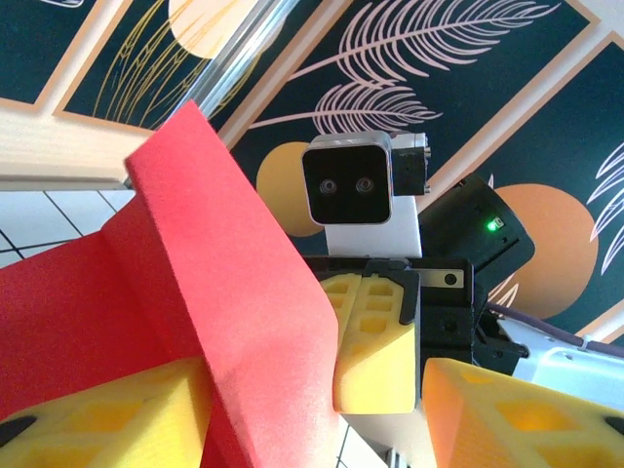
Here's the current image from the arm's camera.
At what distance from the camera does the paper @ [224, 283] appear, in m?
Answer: around 0.079 metres
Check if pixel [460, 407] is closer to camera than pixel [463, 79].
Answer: yep
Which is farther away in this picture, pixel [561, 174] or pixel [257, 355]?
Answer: pixel [561, 174]
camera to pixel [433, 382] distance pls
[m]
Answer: around 0.087 metres
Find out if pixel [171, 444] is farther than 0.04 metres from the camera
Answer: yep
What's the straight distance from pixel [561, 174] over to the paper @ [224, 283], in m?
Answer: around 0.690 metres
